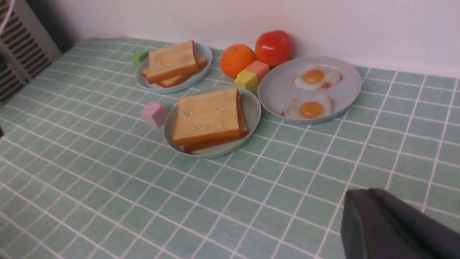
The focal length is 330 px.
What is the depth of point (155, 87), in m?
0.742
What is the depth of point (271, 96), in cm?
62.8
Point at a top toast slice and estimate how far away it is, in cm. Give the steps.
Pixel: (171, 60)
Opposite edges: (146, 68), (195, 55)
Span in the image = sqrt((195 - 146)^2 + (68 - 55)^2) = 51 px
Actual span ≈ 11.4 cm
Distance = focal length * actual span / span in the image = 330 * 11.4 / 51 = 73.8 cm
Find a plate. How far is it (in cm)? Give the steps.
Pixel: (278, 91)
Opposite edges: (258, 93), (361, 87)
Span in the image = sqrt((361 - 258)^2 + (93 - 87)^2) = 103 px
Actual span ≈ 18.5 cm
Distance = focal length * actual span / span in the image = 330 * 18.5 / 103 = 59.3 cm
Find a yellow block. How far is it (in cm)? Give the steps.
Pixel: (246, 81)
Opposite edges: (237, 75), (258, 84)
Span in the image = sqrt((258 - 237)^2 + (84 - 75)^2) = 23 px
Actual span ≈ 4.6 cm
Distance = focal length * actual span / span in the image = 330 * 4.6 / 23 = 66.0 cm
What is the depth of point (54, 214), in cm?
54.9
